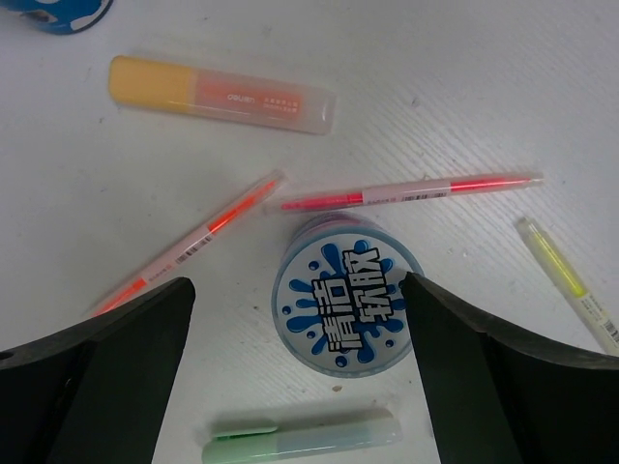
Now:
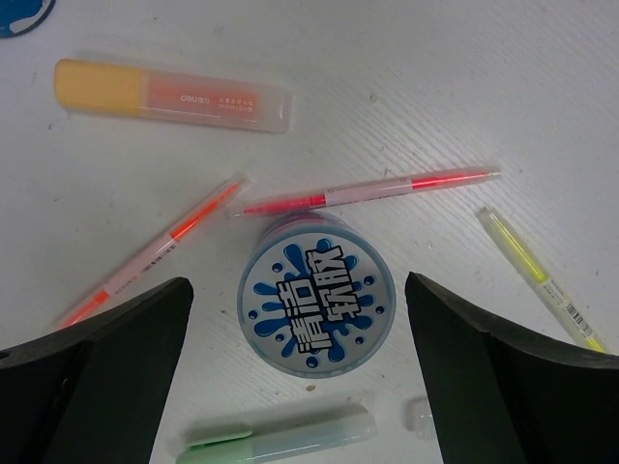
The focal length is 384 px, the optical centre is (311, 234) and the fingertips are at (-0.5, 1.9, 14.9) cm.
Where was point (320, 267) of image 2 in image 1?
[356, 267]
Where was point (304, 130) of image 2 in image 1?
[345, 131]
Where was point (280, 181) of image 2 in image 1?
[319, 180]
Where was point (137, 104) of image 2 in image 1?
[185, 102]
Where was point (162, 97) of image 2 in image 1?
[209, 95]
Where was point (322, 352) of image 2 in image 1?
[352, 352]
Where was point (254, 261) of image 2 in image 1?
[292, 258]
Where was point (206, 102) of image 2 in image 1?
[251, 102]
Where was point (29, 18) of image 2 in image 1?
[88, 16]
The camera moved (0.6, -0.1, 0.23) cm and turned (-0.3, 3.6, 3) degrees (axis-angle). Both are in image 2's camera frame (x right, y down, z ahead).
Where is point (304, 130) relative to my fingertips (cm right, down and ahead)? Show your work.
In image 1: (345, 131)
Lens distortion: small, but the point shifts too little to triangulate reliably
Depth by eye ≈ 21.0 cm
Right of the camera = (x - centre x) × depth / focal length = (304 - 311) × 21.0 / 384 = -0.4 cm
Down from the camera = (y - centre y) × depth / focal length = (130 - 234) × 21.0 / 384 = -5.7 cm
Offset = (right, down, depth) - fingertips = (-0.4, -5.7, 21.0) - (-0.5, 1.9, 14.9) = (0.1, -7.6, 6.1) cm
If I closed now, would that point be between the fingertips? no
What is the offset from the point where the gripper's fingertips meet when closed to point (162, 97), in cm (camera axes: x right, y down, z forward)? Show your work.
In image 1: (209, 95)
Lens distortion: small, but the point shifts too little to triangulate reliably
Depth by eye ≈ 19.3 cm
Right of the camera ≈ -7.6 cm
Down from the camera ≈ -7.0 cm
Offset = (right, down, depth) - fingertips = (-7.6, -7.0, 19.3) - (-0.5, 1.9, 14.9) = (-7.1, -8.9, 4.4) cm
If I closed now, would that point be between the fingertips? no
